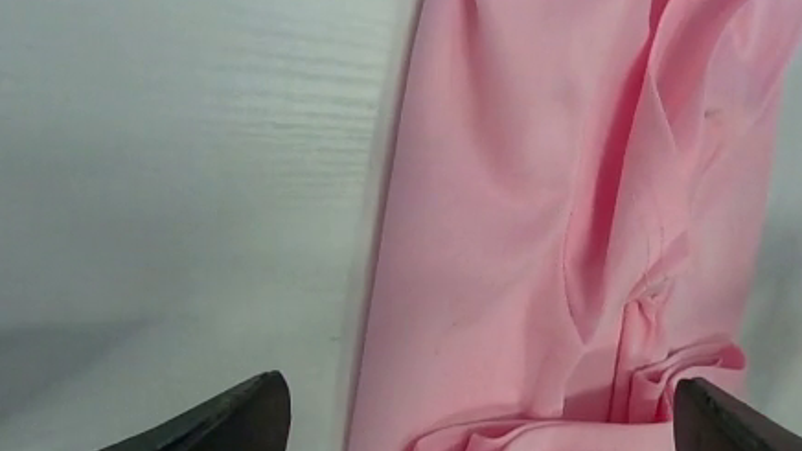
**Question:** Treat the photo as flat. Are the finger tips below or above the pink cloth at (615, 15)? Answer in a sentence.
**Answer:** The finger tips appear below the pink cloth at (615, 15) in the photo.

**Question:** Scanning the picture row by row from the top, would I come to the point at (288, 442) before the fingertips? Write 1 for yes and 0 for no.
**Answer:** 0.

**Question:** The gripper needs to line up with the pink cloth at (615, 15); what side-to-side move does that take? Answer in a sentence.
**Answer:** Measured left/right from the fingertips, the pink cloth at (615, 15) sits 0.04 m to the right.

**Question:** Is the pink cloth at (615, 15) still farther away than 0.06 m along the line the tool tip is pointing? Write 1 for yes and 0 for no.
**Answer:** 1

